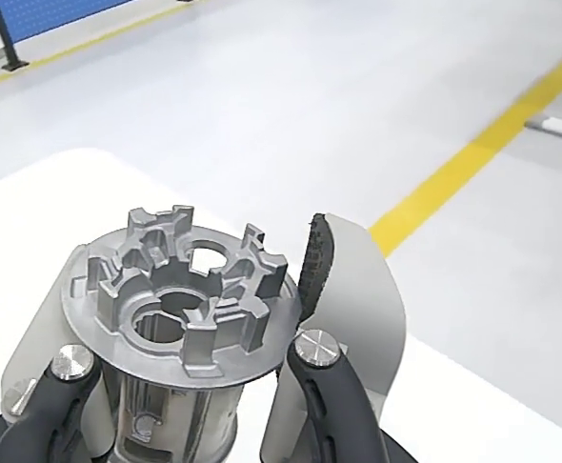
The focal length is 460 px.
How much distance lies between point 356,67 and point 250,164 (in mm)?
865

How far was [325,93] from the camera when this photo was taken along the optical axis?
1.934m

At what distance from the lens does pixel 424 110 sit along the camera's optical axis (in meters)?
1.795

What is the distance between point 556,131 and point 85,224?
173.4 cm

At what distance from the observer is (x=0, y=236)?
352 millimetres

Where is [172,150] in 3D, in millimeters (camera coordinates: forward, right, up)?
(1651, -413, 295)

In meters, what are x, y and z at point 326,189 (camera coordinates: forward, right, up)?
(1.442, 0.122, 0.129)

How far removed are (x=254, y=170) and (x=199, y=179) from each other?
0.611ft

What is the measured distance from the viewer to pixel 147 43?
2546 millimetres

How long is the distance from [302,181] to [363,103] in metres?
0.576

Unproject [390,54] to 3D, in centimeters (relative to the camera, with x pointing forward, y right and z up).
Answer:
(218.2, 48.2, 81.2)

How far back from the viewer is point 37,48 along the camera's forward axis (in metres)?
2.593

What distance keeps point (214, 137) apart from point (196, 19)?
1.463 meters

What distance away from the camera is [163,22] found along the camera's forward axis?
9.231ft

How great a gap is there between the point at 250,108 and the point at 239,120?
100 millimetres

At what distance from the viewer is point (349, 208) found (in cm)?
136.9

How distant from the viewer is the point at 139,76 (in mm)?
2177

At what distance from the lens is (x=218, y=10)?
9.572 feet
